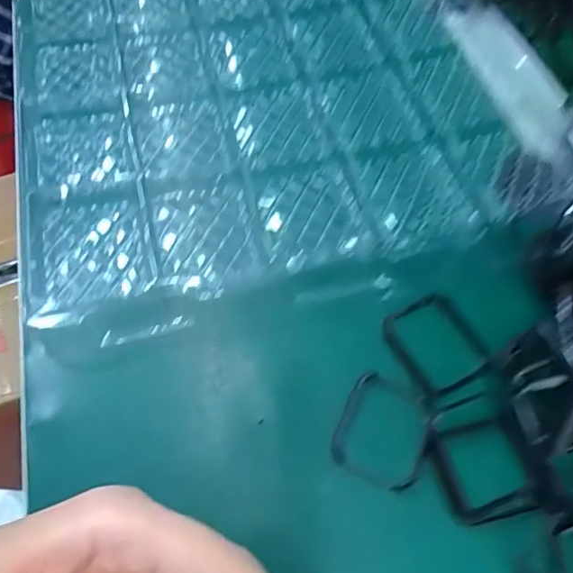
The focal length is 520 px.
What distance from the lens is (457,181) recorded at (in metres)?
0.298

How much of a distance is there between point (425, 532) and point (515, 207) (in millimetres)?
172

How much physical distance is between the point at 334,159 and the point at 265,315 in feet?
0.362

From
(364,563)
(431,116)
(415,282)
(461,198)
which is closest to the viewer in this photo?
(364,563)

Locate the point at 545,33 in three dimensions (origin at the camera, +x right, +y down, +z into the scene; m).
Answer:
(0.174, -0.172, 0.367)

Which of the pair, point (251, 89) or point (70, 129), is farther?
point (251, 89)

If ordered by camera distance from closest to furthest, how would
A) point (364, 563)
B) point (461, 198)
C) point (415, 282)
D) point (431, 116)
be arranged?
1. point (364, 563)
2. point (415, 282)
3. point (461, 198)
4. point (431, 116)

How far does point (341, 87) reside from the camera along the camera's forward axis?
0.332m

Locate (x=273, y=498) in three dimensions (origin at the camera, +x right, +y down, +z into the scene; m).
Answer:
(-0.006, 0.091, 0.225)

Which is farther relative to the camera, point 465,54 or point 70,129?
point 465,54

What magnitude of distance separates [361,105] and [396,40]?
2.56 inches

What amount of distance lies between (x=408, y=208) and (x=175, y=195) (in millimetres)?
128

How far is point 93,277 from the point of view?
254 mm

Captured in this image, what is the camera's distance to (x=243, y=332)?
0.244 metres

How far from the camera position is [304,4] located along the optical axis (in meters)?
0.368

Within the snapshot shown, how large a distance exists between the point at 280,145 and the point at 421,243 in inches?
3.94

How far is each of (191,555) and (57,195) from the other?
0.209 metres

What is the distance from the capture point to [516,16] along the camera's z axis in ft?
1.219

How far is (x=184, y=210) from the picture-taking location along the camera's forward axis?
27.8 centimetres

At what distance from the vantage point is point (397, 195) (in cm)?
29.2

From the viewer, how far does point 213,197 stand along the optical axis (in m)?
0.286

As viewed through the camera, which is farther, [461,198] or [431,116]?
[431,116]

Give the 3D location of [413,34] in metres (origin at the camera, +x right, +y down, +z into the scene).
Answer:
(0.084, -0.170, 0.355)
